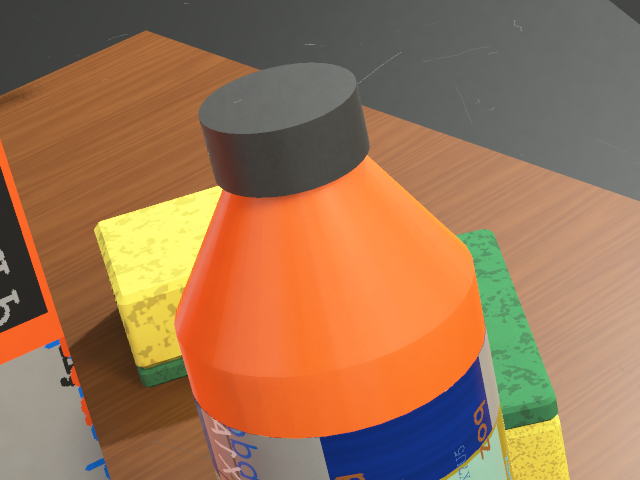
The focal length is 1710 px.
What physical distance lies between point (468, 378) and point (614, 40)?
360mm

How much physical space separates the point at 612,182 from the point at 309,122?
274mm

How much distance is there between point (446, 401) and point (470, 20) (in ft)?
1.34

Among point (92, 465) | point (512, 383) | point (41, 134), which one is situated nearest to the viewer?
point (92, 465)

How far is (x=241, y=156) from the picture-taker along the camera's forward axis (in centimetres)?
30.8

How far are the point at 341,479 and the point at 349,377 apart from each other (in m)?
0.02

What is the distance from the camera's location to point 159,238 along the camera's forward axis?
0.52 metres

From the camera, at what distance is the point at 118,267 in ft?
1.66

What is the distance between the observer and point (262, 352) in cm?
31.3

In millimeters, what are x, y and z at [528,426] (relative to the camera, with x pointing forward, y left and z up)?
(396, -48, -43)

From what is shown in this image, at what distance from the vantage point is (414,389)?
316 millimetres

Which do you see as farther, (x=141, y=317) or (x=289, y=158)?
(x=141, y=317)

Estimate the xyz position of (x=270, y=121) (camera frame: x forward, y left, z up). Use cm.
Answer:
(30.7, 0.9, 2.1)

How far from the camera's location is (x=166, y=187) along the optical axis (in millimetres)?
622

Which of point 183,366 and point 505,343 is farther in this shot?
point 183,366

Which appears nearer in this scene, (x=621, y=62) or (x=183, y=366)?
(x=183, y=366)

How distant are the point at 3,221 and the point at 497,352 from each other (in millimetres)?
136

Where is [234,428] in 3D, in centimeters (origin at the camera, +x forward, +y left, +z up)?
(32.4, 1.6, -3.6)

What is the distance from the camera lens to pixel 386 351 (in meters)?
0.31

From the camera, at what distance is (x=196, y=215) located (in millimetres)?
525

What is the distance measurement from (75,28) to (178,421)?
36.0cm

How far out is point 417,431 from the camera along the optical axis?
32.0 cm

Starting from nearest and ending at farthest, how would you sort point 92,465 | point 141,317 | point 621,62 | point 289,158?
point 289,158 → point 92,465 → point 141,317 → point 621,62
